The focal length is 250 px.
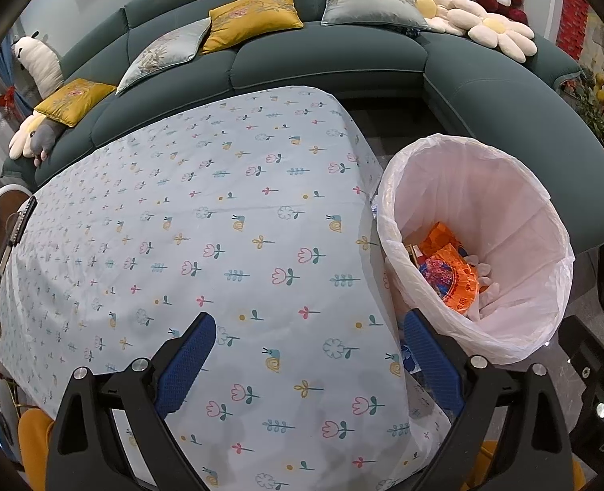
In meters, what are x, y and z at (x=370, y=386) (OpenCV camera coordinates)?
(0.052, 0.109, 0.162)

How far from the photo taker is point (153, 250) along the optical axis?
0.25 meters

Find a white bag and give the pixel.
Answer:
(518, 190)

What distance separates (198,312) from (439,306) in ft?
0.67

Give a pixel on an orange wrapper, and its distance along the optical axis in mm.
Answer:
(450,273), 285 mm

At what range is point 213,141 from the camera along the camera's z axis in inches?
12.90

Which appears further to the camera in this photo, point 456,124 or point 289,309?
point 456,124

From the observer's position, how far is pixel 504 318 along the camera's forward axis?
0.20 m

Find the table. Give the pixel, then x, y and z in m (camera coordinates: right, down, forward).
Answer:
(187, 230), at (-0.129, -0.016, 0.254)

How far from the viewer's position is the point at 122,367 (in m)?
0.19

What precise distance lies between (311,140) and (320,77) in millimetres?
577

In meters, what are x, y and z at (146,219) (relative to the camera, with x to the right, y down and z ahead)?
(-0.203, -0.034, 0.274)

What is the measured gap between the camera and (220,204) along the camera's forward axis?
0.27m

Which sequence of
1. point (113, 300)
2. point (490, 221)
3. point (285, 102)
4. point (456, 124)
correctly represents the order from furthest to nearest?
point (456, 124) > point (285, 102) > point (490, 221) > point (113, 300)

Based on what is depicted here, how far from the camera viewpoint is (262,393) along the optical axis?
0.17m

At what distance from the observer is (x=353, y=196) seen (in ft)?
0.80

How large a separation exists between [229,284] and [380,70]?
83.6 centimetres

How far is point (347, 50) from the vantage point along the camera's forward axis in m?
0.61

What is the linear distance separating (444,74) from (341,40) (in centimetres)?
36.4

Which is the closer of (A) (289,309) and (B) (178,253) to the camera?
(A) (289,309)
